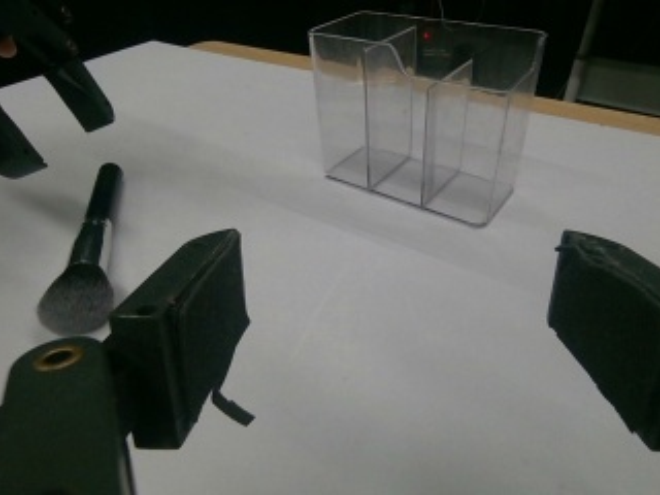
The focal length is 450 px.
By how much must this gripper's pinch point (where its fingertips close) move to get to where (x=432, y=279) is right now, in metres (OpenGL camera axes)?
(0.039, -0.011, -0.130)

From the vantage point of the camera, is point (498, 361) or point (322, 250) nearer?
point (498, 361)

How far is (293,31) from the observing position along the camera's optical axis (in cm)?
146.8

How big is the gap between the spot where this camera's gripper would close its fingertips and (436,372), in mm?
103

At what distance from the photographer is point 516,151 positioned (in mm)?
263

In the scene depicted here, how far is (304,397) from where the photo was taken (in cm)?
19.4

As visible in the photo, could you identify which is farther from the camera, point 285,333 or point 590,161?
point 590,161

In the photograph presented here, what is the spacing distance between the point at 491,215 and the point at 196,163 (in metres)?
0.23

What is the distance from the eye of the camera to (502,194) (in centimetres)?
27.4

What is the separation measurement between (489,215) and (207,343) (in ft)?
0.74

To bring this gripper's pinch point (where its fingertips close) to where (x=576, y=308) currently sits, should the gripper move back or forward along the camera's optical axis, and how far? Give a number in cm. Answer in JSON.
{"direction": "back", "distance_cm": 2.3}

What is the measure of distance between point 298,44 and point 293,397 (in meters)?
1.50

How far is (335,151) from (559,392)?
0.20 metres

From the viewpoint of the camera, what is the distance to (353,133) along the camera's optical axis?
0.954 ft

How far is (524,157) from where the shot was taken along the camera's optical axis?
0.34m

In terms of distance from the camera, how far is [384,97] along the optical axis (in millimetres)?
259

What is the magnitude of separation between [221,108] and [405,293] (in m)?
0.30

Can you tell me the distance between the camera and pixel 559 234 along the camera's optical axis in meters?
0.26

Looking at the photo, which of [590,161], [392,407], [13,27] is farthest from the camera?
[590,161]

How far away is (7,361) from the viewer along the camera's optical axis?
22.2 cm

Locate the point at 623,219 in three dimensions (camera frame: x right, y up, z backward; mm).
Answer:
(185, 18, -268)

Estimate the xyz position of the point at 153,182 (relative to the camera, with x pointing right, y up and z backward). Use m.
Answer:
(-0.131, 0.049, -0.345)

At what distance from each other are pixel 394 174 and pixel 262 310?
12.2cm

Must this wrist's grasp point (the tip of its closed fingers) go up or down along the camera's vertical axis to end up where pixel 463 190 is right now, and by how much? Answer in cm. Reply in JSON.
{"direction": "up", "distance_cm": 4.0}

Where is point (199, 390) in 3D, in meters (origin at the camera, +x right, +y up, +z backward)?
(-0.022, -0.024, -0.077)

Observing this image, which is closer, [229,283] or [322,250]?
[229,283]

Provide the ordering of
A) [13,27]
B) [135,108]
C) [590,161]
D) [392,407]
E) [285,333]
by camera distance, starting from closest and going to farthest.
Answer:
[392,407] < [285,333] < [13,27] < [590,161] < [135,108]
